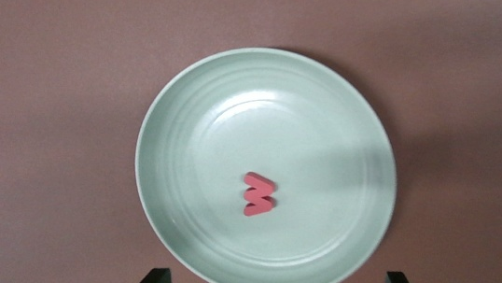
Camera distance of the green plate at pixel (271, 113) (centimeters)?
27.9
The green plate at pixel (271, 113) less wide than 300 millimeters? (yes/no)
yes
